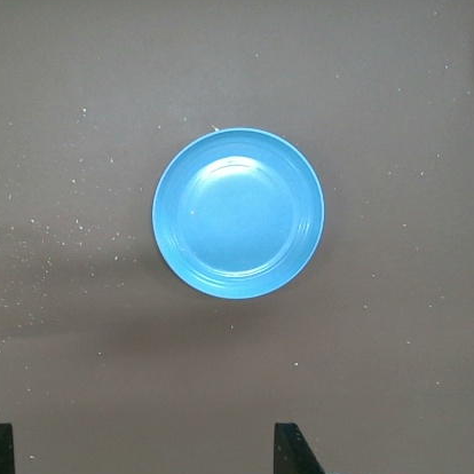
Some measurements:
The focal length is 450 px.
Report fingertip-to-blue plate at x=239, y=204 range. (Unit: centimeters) 39.9
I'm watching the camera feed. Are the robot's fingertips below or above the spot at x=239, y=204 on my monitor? below
